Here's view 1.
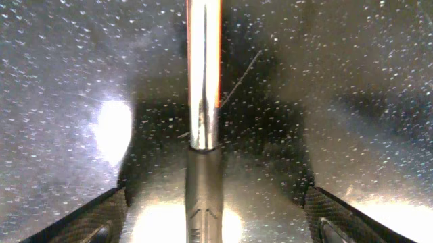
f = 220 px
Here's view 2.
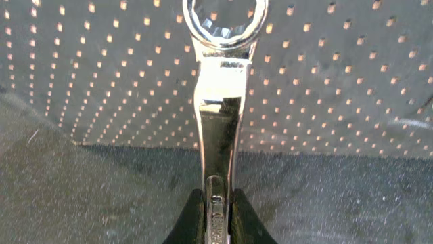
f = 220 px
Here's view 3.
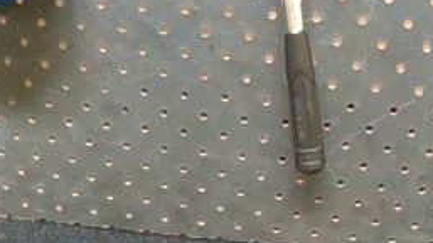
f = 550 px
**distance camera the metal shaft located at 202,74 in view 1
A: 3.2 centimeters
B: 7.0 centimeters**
B

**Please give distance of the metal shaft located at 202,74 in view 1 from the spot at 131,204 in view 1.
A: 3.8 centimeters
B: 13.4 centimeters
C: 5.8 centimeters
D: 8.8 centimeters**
C

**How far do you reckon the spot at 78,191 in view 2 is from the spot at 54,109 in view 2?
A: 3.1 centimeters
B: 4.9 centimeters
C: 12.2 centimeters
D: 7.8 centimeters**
C

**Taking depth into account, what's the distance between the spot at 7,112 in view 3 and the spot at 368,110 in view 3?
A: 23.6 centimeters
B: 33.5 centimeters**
A

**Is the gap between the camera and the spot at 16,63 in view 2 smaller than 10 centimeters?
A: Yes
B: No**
B

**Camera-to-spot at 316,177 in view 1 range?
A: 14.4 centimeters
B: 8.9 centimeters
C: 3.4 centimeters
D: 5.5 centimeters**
B

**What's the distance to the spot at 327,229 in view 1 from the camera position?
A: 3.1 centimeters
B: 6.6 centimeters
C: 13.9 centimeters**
B

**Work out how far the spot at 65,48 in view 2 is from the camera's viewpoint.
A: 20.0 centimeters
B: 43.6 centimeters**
A

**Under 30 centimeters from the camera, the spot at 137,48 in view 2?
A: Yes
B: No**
A

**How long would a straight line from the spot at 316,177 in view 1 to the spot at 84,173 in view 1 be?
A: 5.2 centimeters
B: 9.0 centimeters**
B

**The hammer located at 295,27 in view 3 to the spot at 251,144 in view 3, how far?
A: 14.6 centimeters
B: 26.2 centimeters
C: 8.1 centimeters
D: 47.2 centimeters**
C

